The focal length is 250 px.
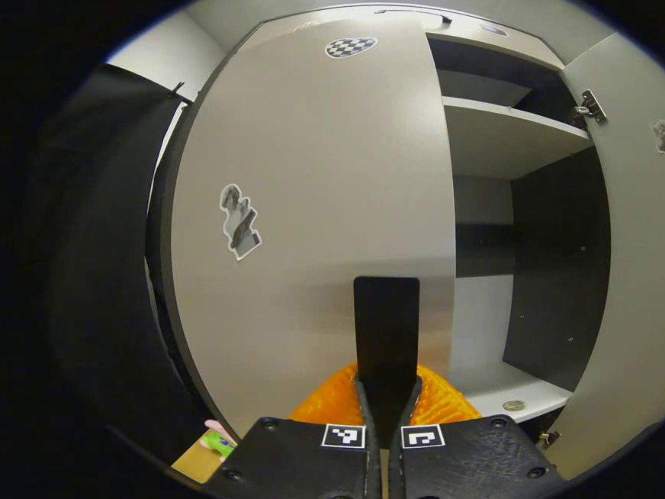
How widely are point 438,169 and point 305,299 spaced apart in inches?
6.05

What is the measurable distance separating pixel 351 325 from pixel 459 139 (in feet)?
0.895

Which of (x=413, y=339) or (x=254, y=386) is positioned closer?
(x=413, y=339)

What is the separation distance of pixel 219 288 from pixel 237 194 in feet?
0.296

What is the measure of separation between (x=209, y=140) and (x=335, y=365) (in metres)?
0.262

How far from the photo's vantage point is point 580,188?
0.182 meters

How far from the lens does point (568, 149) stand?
179 millimetres

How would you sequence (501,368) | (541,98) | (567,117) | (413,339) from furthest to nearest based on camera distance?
(501,368), (541,98), (567,117), (413,339)

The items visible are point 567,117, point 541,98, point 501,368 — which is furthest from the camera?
point 501,368

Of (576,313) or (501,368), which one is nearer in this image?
(576,313)

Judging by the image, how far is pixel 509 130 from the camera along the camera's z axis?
192mm

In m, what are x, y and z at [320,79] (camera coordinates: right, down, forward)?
(-0.024, -0.186, 0.184)

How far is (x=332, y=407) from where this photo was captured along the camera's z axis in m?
0.090

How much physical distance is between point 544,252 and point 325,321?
14.11 inches

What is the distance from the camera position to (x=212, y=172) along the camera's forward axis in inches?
7.72

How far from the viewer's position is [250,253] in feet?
0.622

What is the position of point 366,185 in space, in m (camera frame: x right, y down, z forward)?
(0.024, -0.054, 0.176)

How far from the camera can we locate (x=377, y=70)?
17.6 cm

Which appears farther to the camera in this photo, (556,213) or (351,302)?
(556,213)

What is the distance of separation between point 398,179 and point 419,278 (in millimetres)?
86

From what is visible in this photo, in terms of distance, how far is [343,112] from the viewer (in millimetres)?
179

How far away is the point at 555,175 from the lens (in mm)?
233

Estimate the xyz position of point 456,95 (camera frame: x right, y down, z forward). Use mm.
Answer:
(198, -318, 311)
